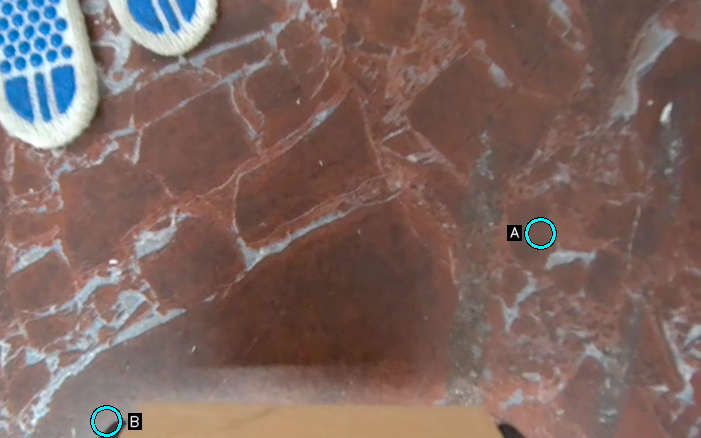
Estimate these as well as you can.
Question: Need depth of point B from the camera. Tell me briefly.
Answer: Measured from the camera, point B is 12.2 centimetres away.

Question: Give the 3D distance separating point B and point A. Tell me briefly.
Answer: The distance from point B to point A is 13.5 centimetres.

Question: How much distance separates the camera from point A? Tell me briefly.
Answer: Looking through the camera, point A is about 13.5 centimetres away.

